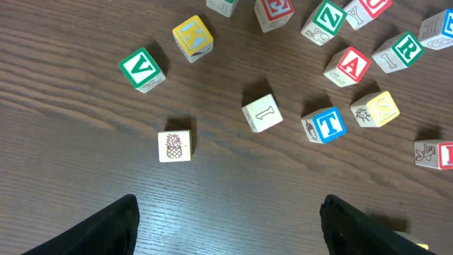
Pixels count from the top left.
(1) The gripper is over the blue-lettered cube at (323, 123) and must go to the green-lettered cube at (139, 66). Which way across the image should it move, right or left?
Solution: Left.
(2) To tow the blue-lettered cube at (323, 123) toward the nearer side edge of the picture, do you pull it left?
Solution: No.
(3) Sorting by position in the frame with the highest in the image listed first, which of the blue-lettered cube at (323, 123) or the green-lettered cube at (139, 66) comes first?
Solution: The green-lettered cube.
